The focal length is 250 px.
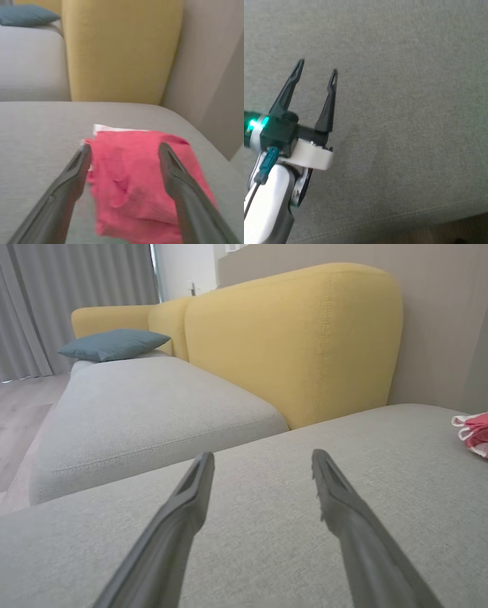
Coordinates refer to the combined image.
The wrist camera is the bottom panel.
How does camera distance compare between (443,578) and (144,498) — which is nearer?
(443,578)

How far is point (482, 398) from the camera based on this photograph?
2.117ft

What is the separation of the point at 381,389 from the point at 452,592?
61.7 cm

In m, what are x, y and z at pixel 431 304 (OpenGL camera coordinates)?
(0.470, 0.308, -0.589)

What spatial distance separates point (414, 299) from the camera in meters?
0.621

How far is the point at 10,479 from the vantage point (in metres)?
1.026

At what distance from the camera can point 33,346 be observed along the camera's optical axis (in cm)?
285.8

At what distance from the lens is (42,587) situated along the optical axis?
191 mm

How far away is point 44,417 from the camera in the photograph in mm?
1693

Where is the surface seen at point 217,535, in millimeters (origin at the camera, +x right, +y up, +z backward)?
(-24, -101, -223)

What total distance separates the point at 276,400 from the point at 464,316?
0.493 m

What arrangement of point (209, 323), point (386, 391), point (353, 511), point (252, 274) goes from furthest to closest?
point (252, 274), point (209, 323), point (386, 391), point (353, 511)

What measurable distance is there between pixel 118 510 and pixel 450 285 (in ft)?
2.631

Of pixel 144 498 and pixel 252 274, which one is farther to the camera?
pixel 252 274

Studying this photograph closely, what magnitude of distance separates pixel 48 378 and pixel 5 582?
3357 millimetres

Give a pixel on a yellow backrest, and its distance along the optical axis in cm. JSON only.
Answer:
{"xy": [293, 339], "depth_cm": 61.6}

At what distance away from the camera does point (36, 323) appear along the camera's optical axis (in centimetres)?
284.2

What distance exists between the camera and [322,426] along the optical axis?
46.2 centimetres
